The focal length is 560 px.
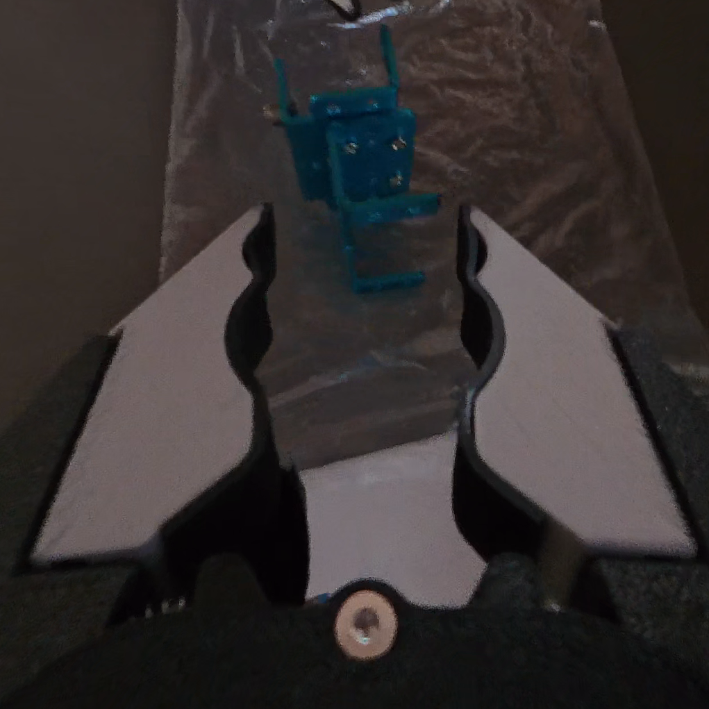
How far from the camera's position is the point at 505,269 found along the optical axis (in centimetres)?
10.6

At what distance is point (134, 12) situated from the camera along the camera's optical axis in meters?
0.210

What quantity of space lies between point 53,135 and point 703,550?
223mm

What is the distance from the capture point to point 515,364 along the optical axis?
8.7 cm

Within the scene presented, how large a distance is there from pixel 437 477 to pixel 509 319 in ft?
0.292

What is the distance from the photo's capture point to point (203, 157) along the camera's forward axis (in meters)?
0.196

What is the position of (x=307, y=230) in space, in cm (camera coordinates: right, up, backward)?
(-1.6, 4.4, -19.0)

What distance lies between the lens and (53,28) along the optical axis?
0.680 feet

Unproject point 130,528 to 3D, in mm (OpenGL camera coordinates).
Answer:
(-25, -19, -69)

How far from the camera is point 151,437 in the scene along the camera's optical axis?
0.255 feet

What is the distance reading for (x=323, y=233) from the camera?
19.0cm

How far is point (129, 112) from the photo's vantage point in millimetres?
200

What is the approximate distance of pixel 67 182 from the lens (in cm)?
19.3

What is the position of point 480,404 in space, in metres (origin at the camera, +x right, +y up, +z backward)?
(0.018, -0.006, -0.081)
